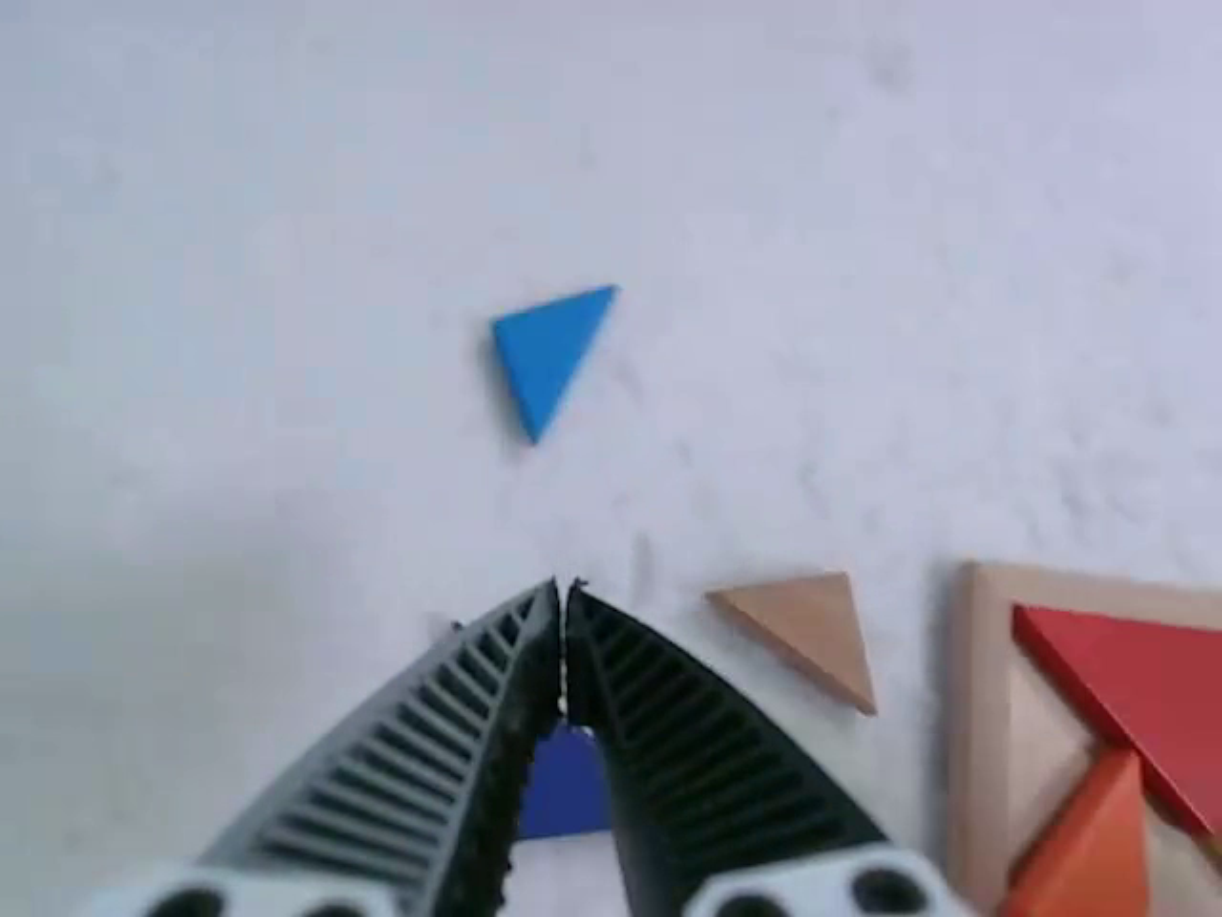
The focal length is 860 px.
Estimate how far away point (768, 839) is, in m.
0.08
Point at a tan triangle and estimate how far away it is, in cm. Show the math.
Position in the image: (814, 631)
Edge pixels: (784, 661), (847, 574)
Apparent size = √((847 − 784)² + (661 − 574)²) = 107 px
Real size ≈ 2.5 cm
Depth = focal length × real size / apparent size = 860 × 2.5 / 107 = 20.1 cm
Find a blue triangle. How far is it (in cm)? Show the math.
Position in the image: (545, 354)
Edge pixels: (491, 322), (577, 367)
Apparent size = √((577 − 491)² + (367 − 322)²) = 97 px
Real size ≈ 2.3 cm
Depth = focal length × real size / apparent size = 860 × 2.3 / 97 = 20.4 cm
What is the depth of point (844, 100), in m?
0.25
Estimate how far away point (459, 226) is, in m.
0.22
